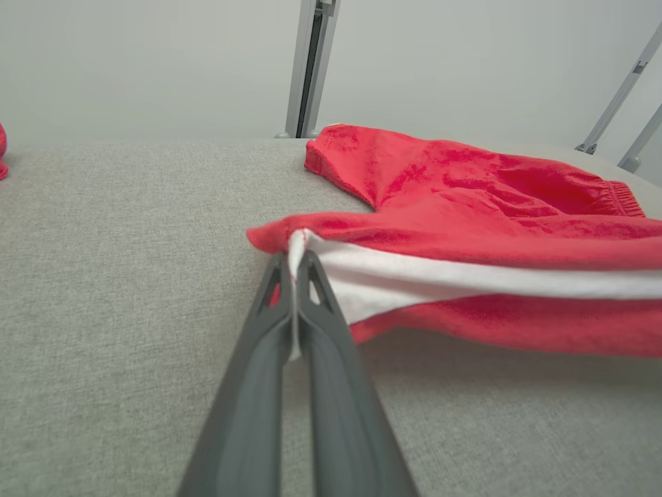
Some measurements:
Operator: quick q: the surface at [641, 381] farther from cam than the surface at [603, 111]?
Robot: No
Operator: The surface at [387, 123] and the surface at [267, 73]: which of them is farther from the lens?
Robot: surface at [387, 123]
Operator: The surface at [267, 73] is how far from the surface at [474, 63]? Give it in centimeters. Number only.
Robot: 49.5
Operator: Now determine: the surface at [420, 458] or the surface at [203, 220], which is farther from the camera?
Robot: surface at [203, 220]
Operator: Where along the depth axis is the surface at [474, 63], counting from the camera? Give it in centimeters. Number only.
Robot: 79.9
